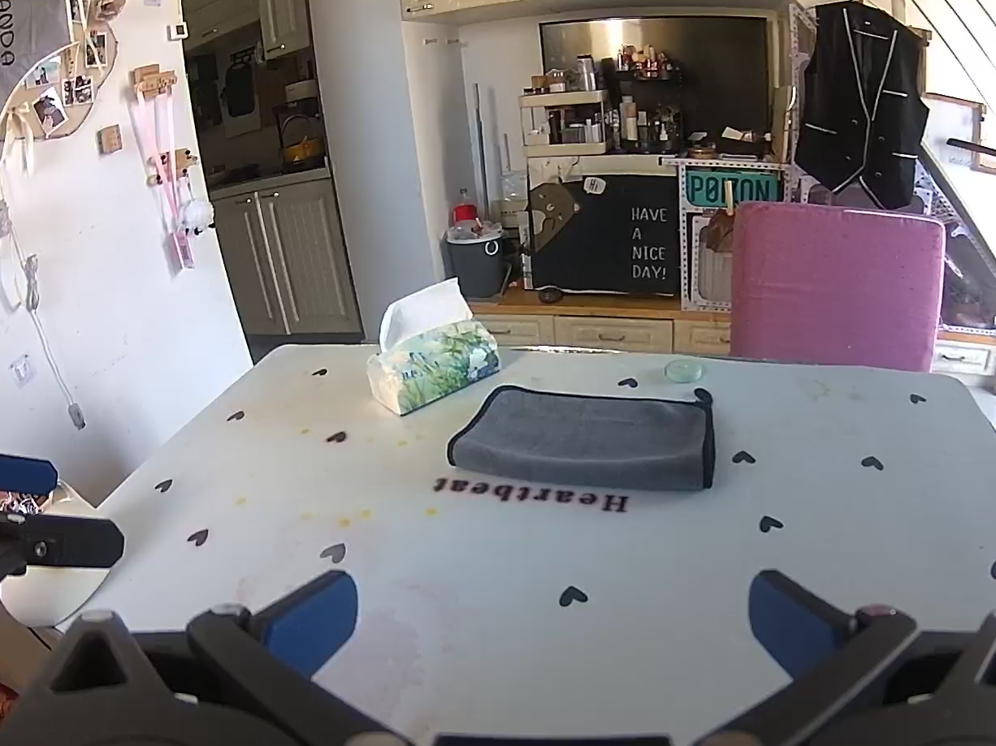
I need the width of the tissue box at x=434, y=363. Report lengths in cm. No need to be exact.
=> 10 cm.
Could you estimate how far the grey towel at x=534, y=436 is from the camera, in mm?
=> 733 mm.
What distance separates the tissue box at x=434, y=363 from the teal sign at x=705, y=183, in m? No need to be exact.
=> 1.60 m.
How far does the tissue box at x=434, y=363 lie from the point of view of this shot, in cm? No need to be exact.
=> 82 cm.
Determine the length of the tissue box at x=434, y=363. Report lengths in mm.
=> 191 mm.
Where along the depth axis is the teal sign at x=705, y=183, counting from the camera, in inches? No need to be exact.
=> 80 in.
